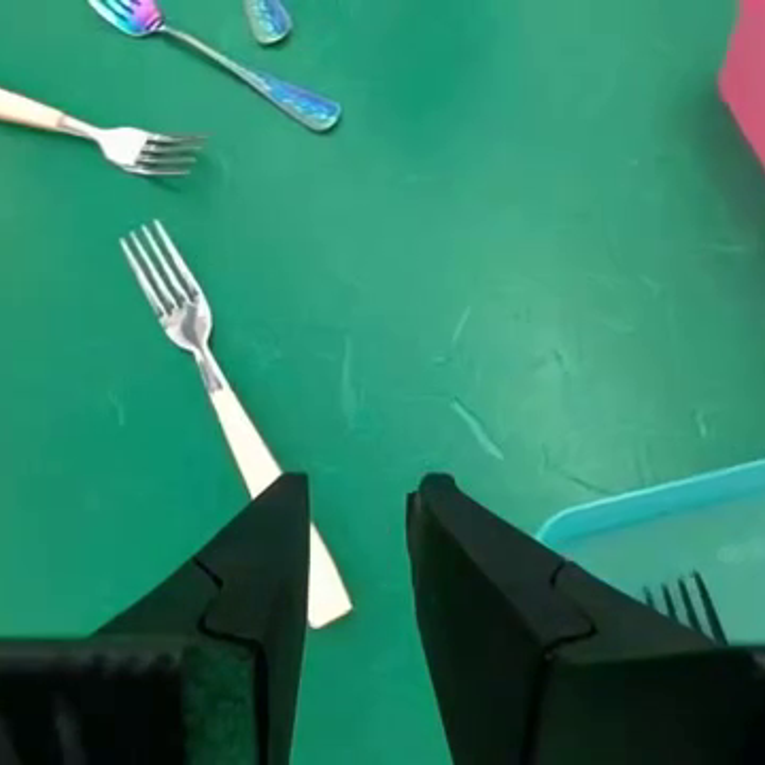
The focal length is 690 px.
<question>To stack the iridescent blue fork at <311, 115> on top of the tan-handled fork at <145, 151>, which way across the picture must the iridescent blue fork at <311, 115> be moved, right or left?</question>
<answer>Left.</answer>
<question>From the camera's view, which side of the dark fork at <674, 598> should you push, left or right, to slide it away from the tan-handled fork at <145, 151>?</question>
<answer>Left.</answer>
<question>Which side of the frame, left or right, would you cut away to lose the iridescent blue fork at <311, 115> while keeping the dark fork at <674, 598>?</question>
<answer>Left.</answer>
